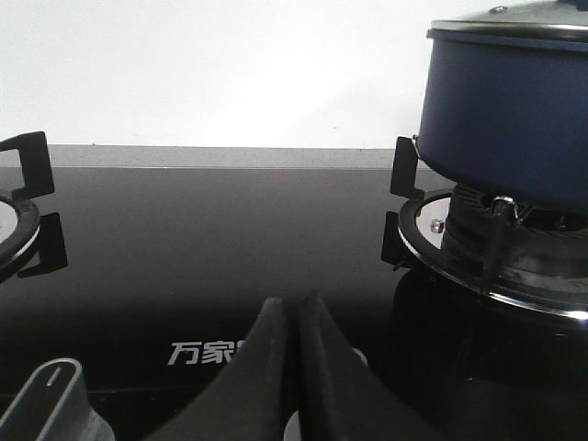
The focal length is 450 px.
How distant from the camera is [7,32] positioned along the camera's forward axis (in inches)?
18.92

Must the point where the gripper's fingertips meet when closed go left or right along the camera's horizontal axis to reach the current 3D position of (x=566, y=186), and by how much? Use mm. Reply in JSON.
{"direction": "right", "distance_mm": 141}

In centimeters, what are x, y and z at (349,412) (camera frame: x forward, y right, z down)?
(6.7, 0.8, 3.1)

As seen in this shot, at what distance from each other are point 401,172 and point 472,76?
13.6 centimetres

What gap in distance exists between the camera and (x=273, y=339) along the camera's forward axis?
8.9 centimetres

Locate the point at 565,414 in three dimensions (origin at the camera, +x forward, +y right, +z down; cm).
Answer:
(20.3, 12.1, 9.5)

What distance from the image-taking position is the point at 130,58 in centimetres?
50.2

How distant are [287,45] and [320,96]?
0.070 m

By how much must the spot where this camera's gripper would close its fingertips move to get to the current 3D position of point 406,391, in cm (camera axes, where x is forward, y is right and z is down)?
(9.5, 5.2, 5.5)

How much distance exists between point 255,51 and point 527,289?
0.374 metres

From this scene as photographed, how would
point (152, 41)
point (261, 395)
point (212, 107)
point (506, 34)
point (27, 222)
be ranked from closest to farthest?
point (261, 395)
point (506, 34)
point (27, 222)
point (152, 41)
point (212, 107)

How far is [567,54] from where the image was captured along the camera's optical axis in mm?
215

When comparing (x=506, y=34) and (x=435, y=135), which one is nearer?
(x=506, y=34)

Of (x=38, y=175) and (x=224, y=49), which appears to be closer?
(x=38, y=175)

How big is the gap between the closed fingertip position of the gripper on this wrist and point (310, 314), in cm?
1.8

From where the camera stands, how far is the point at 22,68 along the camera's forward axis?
0.496 metres

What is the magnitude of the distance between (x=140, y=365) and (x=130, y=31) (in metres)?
0.391

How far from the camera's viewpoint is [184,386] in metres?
0.208

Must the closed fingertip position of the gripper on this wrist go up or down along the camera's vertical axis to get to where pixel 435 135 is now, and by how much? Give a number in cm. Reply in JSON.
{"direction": "up", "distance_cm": 7.5}

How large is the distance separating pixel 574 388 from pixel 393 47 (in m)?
0.407

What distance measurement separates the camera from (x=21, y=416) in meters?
0.142

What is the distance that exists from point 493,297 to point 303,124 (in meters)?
0.335

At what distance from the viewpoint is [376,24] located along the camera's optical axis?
51.2 centimetres

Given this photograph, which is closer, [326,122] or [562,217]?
[562,217]

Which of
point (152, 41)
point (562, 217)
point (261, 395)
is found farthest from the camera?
point (152, 41)

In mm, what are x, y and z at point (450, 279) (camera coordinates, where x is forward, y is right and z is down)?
(289, 99, 49)

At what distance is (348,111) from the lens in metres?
0.549
